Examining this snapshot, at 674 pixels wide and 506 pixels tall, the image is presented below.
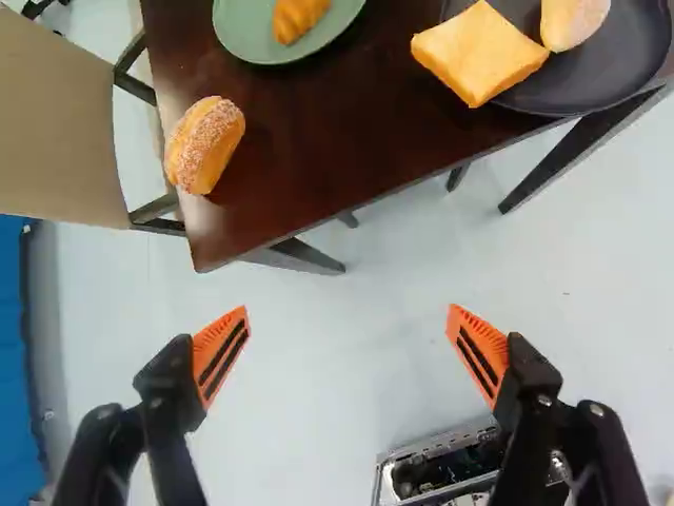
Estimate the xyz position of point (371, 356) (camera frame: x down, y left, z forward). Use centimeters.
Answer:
(37.4, -9.7, 100.6)

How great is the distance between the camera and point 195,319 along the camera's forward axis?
1.191 meters

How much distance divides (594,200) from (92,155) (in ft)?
4.928

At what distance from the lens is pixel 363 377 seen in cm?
100.5

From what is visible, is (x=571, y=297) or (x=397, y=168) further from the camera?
(x=571, y=297)

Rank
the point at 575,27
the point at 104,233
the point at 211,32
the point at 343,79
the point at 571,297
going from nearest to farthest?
1. the point at 575,27
2. the point at 343,79
3. the point at 211,32
4. the point at 571,297
5. the point at 104,233

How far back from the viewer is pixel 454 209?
99.0cm

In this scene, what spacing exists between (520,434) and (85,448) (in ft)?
0.530

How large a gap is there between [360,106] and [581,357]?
3.589 ft

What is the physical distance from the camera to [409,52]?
326mm

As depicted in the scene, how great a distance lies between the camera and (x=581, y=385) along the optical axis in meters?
0.849

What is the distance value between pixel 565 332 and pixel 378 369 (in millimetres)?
677

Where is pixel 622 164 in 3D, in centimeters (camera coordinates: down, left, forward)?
(-35.7, -100.3, 88.4)

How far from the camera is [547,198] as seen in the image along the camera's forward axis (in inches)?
36.56

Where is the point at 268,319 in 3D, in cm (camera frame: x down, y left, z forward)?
(25.0, 34.8, 111.1)

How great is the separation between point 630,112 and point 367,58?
1.433 ft

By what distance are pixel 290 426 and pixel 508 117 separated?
3.991ft

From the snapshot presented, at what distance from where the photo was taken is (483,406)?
2.991 ft

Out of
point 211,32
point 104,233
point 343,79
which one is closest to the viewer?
point 343,79

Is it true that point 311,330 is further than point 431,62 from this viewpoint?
Yes

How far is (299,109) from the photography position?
35.1cm

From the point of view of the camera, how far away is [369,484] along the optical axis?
96.3 cm
